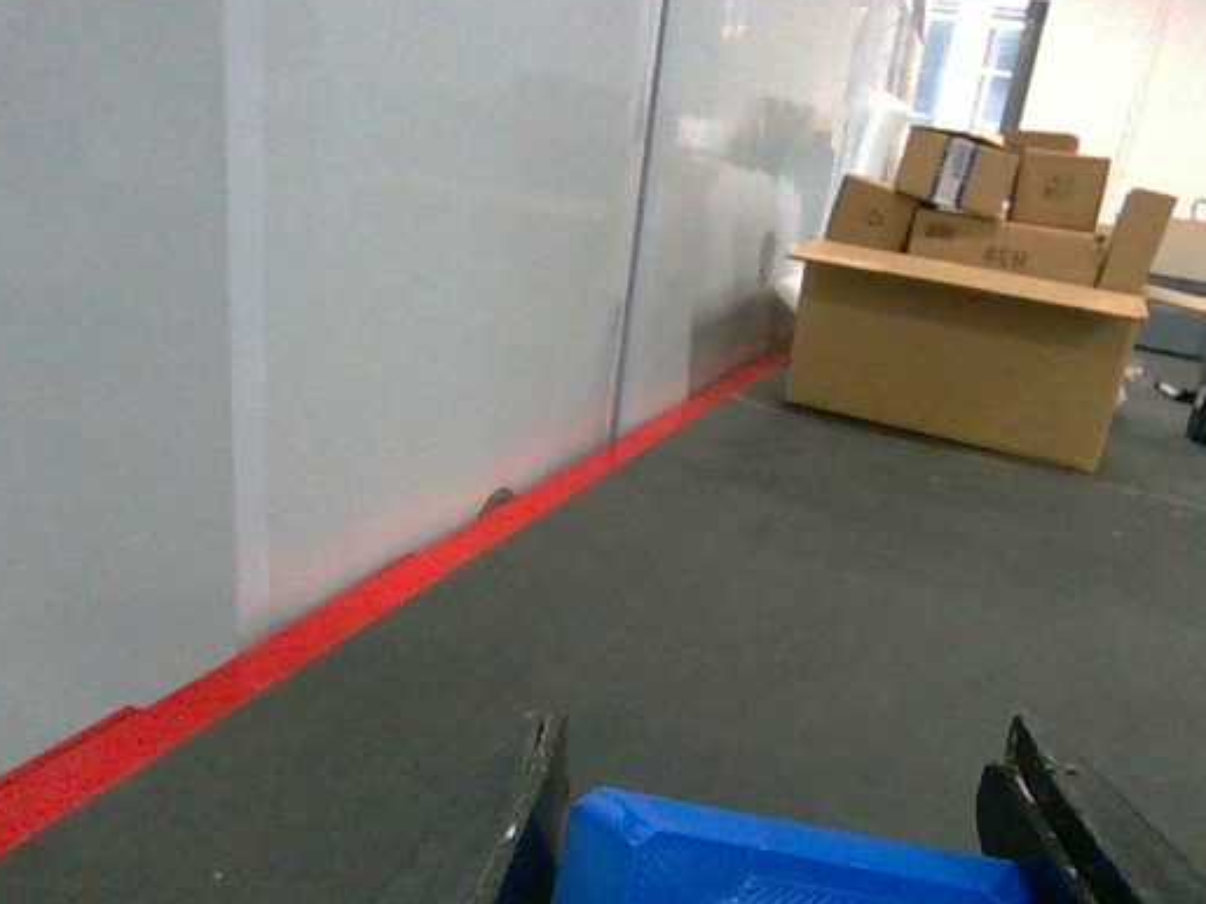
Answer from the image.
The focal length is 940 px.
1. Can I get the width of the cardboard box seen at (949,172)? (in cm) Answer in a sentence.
The true width of the cardboard box seen at (949,172) is 9.6 centimeters.
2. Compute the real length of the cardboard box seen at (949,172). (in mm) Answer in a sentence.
The overall length of the cardboard box seen at (949,172) works out to 154 millimeters.
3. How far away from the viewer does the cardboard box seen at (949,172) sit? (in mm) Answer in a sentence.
Relative to the camera, the cardboard box seen at (949,172) sits at a depth of 1291 millimeters.
